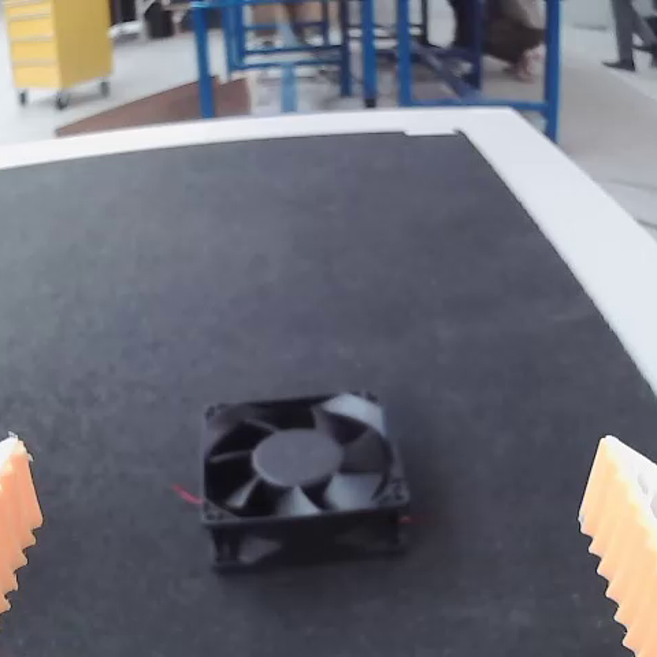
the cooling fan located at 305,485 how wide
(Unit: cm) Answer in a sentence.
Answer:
The cooling fan located at 305,485 measures 9 cm across.
